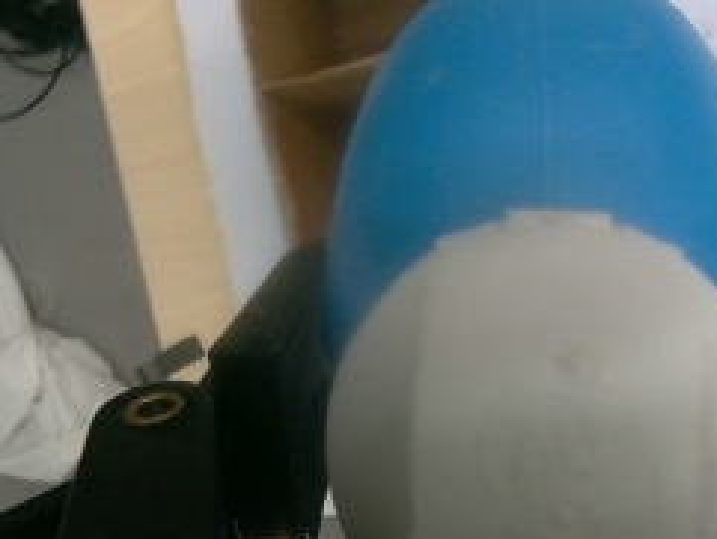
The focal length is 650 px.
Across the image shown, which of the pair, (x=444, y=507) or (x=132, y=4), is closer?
(x=444, y=507)

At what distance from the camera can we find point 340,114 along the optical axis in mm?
376

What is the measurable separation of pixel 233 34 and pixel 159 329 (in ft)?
0.815

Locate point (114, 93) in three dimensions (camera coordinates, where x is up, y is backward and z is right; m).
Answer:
(0.144, -0.564, -0.195)

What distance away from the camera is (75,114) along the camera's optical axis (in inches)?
53.41

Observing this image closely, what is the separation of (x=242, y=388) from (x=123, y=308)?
136.8cm

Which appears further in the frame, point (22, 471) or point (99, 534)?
point (22, 471)

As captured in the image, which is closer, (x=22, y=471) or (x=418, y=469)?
(x=418, y=469)

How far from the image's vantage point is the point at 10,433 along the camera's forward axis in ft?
4.683

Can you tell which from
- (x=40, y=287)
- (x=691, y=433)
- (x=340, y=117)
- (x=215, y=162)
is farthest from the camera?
(x=40, y=287)

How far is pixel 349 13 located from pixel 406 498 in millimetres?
451

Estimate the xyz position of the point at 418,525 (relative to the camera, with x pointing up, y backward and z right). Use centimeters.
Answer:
(-2.4, -6.0, 0.6)

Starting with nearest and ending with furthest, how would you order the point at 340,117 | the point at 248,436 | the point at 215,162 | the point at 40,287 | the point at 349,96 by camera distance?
the point at 248,436, the point at 349,96, the point at 340,117, the point at 215,162, the point at 40,287

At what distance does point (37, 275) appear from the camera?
1425mm

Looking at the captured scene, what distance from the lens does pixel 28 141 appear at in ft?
4.592

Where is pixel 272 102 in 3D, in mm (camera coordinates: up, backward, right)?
(83, -331, -41)

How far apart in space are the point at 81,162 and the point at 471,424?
1431mm

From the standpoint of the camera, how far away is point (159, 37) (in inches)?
21.39

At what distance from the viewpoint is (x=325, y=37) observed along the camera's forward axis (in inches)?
17.43

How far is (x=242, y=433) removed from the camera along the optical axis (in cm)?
7.9

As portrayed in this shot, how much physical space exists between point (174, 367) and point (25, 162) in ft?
3.355

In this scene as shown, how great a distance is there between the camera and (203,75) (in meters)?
0.527

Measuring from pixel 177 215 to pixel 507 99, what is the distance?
1.670ft
